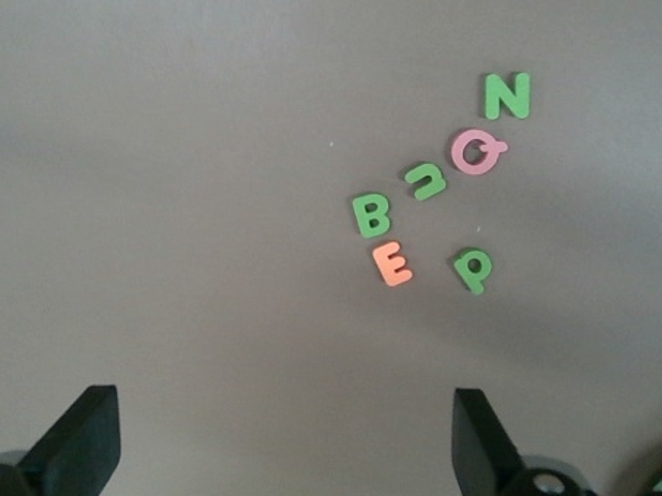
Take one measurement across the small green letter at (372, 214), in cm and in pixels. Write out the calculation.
Actual span ≈ 3.2 cm
Edges: (367, 193), (378, 234)
Span in the image = sqrt((378 - 367)^2 + (234 - 193)^2) = 42 px
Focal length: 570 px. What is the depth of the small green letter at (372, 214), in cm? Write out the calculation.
Depth = focal length * actual span / span in the image = 570 * 3.2 / 42 = 43.4 cm
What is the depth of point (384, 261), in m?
0.427
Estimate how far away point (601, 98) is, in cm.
39.9
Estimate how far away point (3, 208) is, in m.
0.447
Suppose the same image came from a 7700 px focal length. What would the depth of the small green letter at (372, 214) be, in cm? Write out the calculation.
Depth = focal length * actual span / span in the image = 7700 * 3.2 / 42 = 586.7 cm
